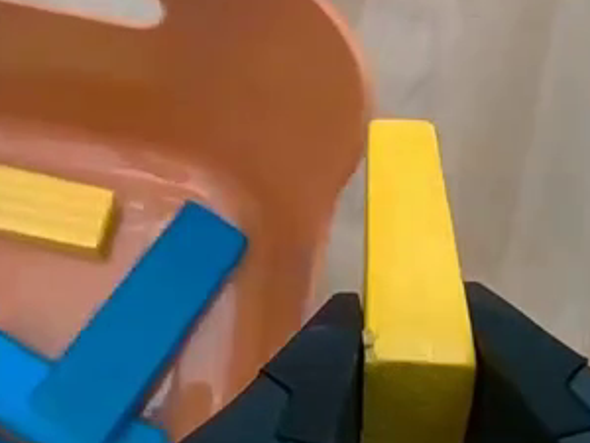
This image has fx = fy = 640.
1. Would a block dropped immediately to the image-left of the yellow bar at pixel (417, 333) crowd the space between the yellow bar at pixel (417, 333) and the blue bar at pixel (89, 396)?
Yes
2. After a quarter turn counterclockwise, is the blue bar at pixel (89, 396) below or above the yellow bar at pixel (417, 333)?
Below
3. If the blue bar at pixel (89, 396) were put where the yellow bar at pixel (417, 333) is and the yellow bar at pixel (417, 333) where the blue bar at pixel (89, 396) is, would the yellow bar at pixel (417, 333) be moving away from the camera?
Yes
